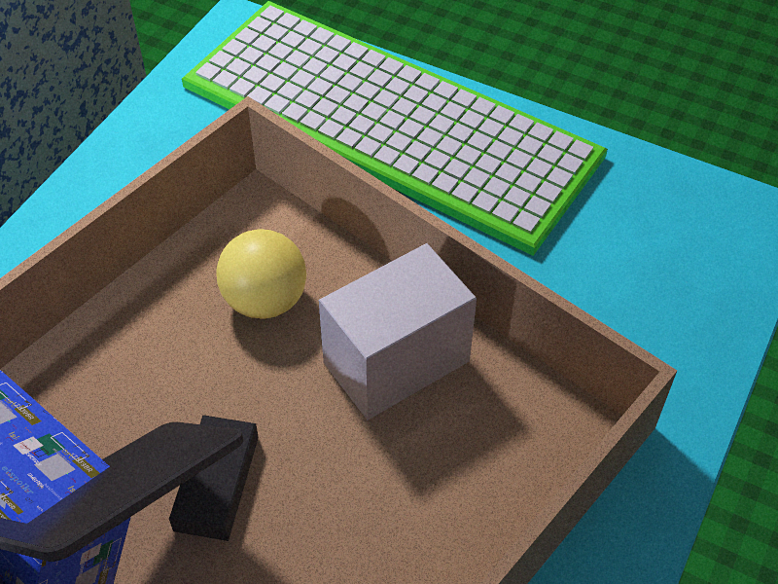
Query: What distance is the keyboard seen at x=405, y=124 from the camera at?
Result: 38 inches.
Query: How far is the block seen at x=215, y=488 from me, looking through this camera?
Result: 29 inches.
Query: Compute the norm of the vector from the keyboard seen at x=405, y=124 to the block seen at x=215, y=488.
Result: 15 inches.
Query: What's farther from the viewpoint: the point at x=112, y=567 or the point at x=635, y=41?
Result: The point at x=635, y=41.
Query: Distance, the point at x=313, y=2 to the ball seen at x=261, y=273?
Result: 65 inches.
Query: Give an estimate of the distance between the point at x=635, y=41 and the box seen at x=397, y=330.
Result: 67 inches.
